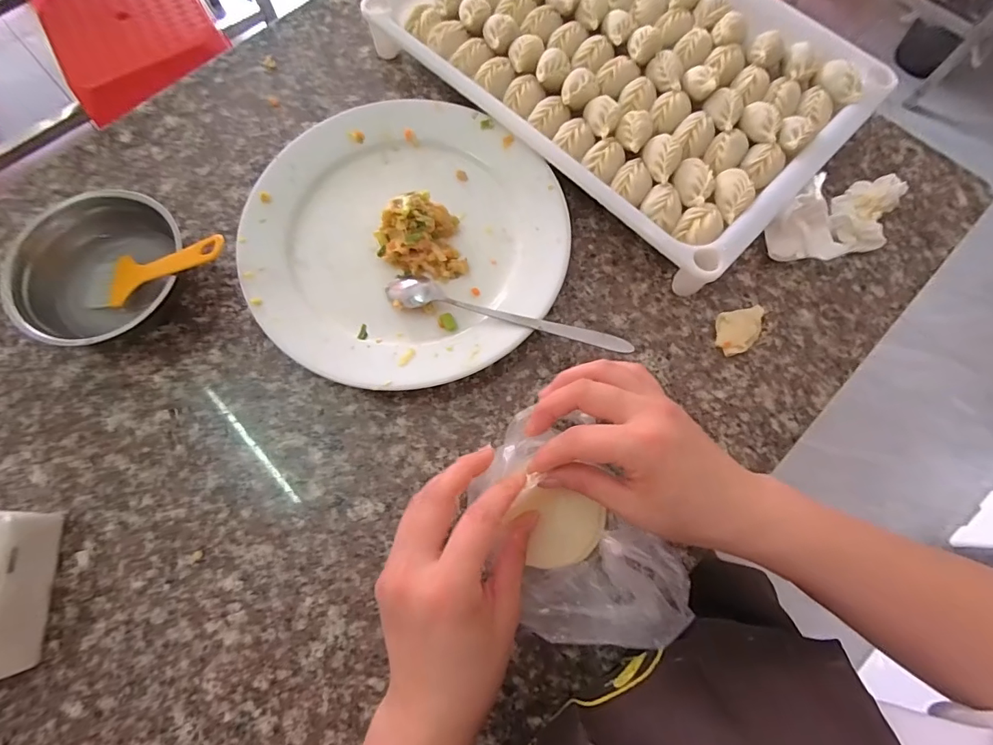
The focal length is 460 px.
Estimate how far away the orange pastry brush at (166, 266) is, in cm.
33.5
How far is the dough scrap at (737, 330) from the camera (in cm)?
34.9
